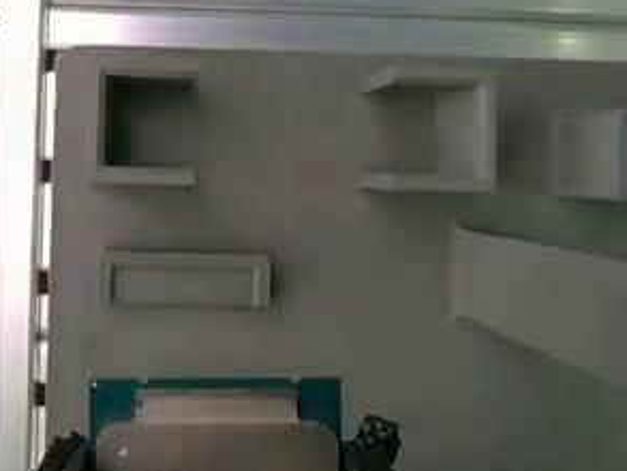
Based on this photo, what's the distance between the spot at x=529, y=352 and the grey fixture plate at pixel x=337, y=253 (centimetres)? 7.8 centimetres
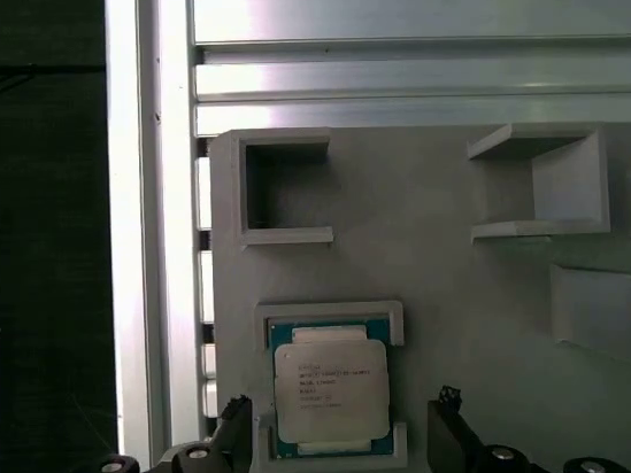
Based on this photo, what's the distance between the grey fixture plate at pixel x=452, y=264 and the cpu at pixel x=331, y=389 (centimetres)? 7.1 centimetres
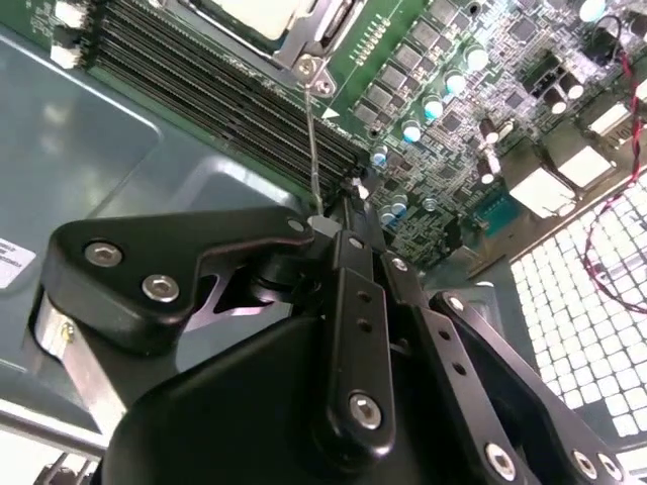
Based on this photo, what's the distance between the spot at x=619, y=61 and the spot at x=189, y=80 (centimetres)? 18.2 centimetres
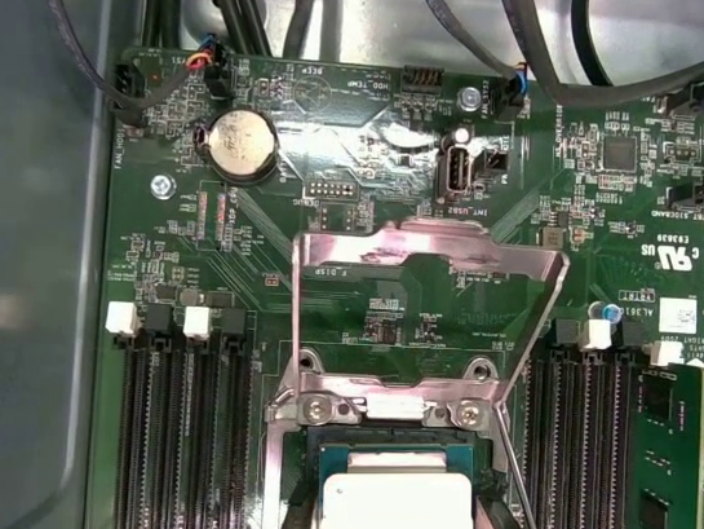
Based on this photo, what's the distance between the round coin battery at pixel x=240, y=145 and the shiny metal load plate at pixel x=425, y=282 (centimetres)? 7.1 centimetres
